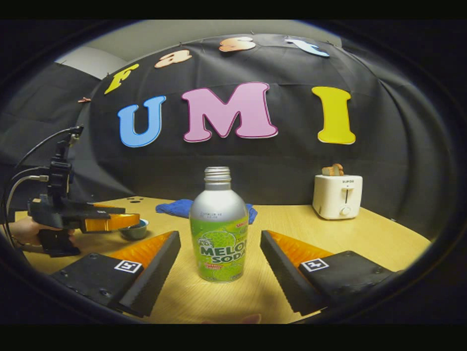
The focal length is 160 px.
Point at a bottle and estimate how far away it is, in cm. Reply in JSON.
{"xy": [219, 215], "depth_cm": 14.3}
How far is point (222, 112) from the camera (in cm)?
53.3
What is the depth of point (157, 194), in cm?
68.9
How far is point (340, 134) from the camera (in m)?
0.411
